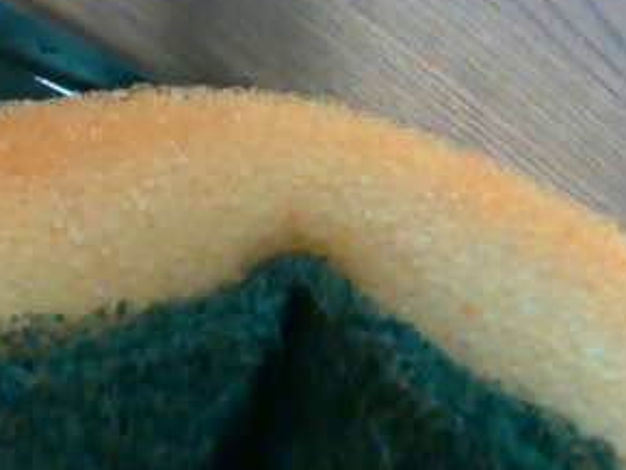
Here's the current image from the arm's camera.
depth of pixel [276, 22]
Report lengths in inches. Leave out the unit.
13.3

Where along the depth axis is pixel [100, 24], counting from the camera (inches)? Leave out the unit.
11.9

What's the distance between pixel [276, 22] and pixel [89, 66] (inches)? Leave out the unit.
4.0

